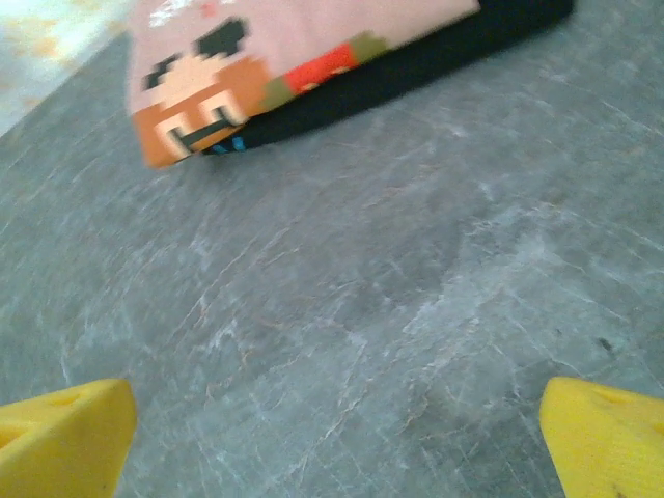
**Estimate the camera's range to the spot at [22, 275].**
It's 36.9 cm away.

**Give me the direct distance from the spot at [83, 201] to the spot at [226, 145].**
Somewhere around 17.1 cm.

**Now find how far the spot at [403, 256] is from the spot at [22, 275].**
approx 35.8 cm

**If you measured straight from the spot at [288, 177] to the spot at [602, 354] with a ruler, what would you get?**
approx 19.9 cm

